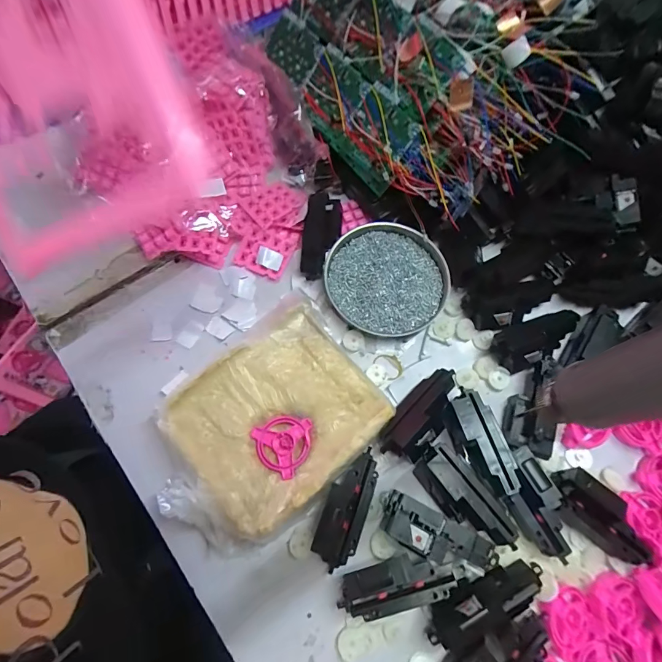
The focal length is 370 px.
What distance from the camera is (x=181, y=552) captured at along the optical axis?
1.109ft

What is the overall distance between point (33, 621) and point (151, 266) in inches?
12.85

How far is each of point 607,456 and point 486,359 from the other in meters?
0.154

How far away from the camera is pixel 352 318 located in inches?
16.21

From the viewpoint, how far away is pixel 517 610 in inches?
12.28

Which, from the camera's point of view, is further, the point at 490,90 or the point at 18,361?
the point at 18,361

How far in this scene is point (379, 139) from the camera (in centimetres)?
39.8

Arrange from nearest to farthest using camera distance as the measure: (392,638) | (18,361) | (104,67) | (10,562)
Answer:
(10,562) → (104,67) → (392,638) → (18,361)

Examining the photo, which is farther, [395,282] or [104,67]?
[395,282]

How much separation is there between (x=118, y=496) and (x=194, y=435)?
96 millimetres

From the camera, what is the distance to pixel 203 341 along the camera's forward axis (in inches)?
16.19

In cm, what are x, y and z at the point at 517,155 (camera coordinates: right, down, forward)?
(20.6, -19.4, 41.4)

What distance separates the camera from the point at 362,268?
43.6cm

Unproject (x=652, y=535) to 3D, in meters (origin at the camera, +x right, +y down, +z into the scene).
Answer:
(0.292, 0.186, 0.340)

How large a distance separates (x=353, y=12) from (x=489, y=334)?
368 mm

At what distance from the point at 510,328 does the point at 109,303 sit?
1.456 ft

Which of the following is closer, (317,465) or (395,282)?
(317,465)

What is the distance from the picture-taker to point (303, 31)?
0.417 metres

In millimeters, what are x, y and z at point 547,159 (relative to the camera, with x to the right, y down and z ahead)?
(227, -180, 394)

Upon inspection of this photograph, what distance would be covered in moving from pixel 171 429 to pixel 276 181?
0.308 m

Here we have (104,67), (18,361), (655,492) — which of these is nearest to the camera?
(104,67)

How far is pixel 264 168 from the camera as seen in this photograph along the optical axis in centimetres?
45.1

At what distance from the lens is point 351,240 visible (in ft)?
1.437
